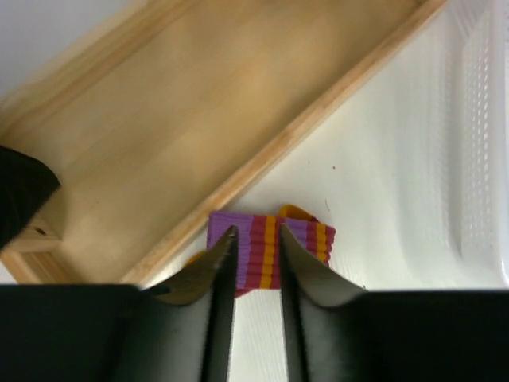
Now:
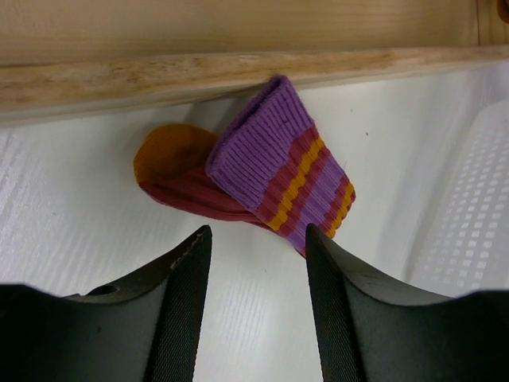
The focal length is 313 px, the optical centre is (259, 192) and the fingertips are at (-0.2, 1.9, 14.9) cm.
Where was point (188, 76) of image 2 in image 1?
[167, 248]
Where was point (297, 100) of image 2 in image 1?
[229, 216]
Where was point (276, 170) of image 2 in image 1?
[247, 256]
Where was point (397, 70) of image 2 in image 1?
[302, 133]
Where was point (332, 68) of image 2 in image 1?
[245, 179]
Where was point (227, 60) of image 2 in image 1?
[180, 226]
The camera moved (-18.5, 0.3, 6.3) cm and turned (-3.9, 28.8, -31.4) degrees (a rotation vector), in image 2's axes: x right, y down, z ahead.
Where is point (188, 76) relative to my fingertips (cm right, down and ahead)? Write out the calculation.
Same point in image 1: (167, 248)
Lens distortion: small
Corrected for the turn = (167, 248) rotated by (3.9, -28.8, 31.4) degrees = (-64, 113)
Disparity in x = -64 - 188 = -252 px
Pixels from centre = -64 - 259 = -323 px
Depth = (focal length * move right - pixels from centre * move ahead) / disparity = (313 * (-18.5) - (-323) * 6.3) / (-252) = (-5790.5 - (-2034.9)) / (-252) = -3755.6 / (-252) = 14.9 cm
Right of the camera = (x - centre x) * depth / focal length = (188 - 259) * 14.9 / 313 = -3.4 cm
Down from the camera = (y - centre y) * depth / focal length = (76 - 192) * 14.9 / 313 = -5.5 cm
Offset = (right, down, depth) - fingertips = (-3.4, -5.5, 14.9) - (-0.2, 1.9, 14.9) = (-3.2, -7.4, 0.0) cm
Between the fingers? no
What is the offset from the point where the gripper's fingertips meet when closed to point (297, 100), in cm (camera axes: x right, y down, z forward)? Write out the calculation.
Same point in image 1: (229, 216)
Lens distortion: small
Corrected for the turn = (229, 216) rotated by (3.9, -28.8, 31.4) degrees = (51, 126)
Disparity in x = 51 - 297 = -246 px
Pixels from centre = 51 - 259 = -208 px
Depth = (focal length * move right - pixels from centre * move ahead) / disparity = (313 * (-18.5) - (-208) * 6.3) / (-246) = (-5790.5 - (-1310.4)) / (-246) = -4480.1 / (-246) = 18.2 cm
Right of the camera = (x - centre x) * depth / focal length = (297 - 259) * 18.2 / 313 = 2.2 cm
Down from the camera = (y - centre y) * depth / focal length = (100 - 192) * 18.2 / 313 = -5.3 cm
Offset = (right, down, depth) - fingertips = (2.2, -5.3, 18.2) - (-0.2, 1.9, 14.9) = (2.4, -7.2, 3.3) cm
Between the fingers? no
